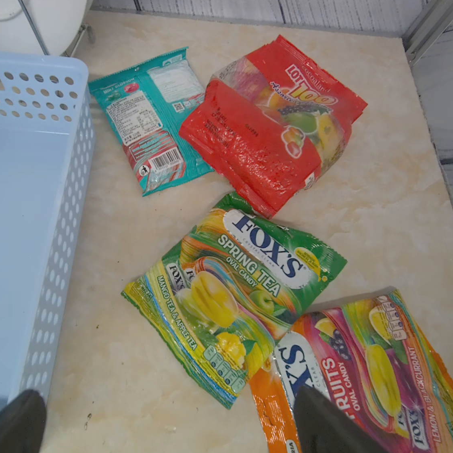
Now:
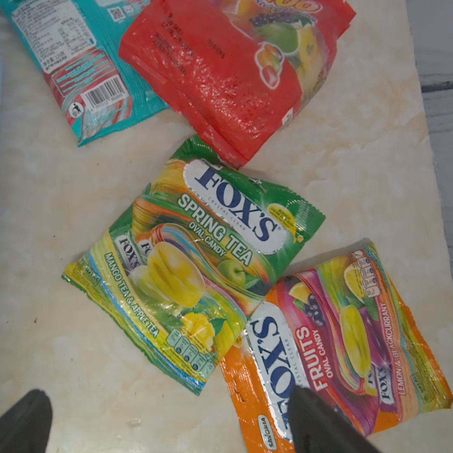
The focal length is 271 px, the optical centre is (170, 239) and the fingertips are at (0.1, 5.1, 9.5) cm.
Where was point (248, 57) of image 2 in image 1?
[276, 136]
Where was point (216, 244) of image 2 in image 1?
[249, 276]
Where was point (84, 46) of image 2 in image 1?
[154, 128]
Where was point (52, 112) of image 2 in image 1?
[126, 172]
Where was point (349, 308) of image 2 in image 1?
[375, 347]
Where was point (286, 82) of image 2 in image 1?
[307, 153]
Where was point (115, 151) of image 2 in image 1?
[170, 201]
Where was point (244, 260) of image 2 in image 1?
[273, 291]
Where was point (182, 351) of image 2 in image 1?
[216, 366]
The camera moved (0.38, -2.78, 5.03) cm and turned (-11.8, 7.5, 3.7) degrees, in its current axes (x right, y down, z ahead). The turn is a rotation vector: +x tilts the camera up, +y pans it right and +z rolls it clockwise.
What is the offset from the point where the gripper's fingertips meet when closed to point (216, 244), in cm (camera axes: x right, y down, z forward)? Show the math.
Same point in image 1: (249, 276)
Lens distortion: small, but non-square pixels can throw off triangulation
Depth ≈ 21.4 cm
Right of the camera = (x - centre x) × depth / focal length = (216 - 170) × 21.4 / 271 = 3.6 cm
Down from the camera = (y - centre y) × depth / focal length = (244 - 239) × 21.4 / 271 = 0.4 cm
Offset = (right, down, depth) - fingertips = (3.6, 0.4, 21.4) - (0.1, 5.1, 9.5) = (3.5, -4.7, 11.9) cm
Between the fingers? no
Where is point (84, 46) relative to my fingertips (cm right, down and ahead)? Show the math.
Same point in image 1: (154, 128)
Lens distortion: small
Corrected for the turn = (154, 128) rotated by (11.8, -7.5, -3.7) degrees = (104, 55)
Parallax in x = 104 - 84 = 20 px
Pixels from centre = 104 - 170 = -66 px
Depth = (focal length × move right - pixels from centre × move ahead) / parallax = (271 × 0.38 - (-66) × 5.03) / 20 = (102.98 - (-331.98)) / 20 = 434.96 / 20 = 21.7 cm
Right of the camera ≈ -6.9 cm
Down from the camera ≈ -14.3 cm
Offset = (right, down, depth) - fingertips = (-6.9, -14.3, 21.7) - (0.1, 5.1, 9.5) = (-7.0, -19.4, 12.2) cm
Between the fingers? no
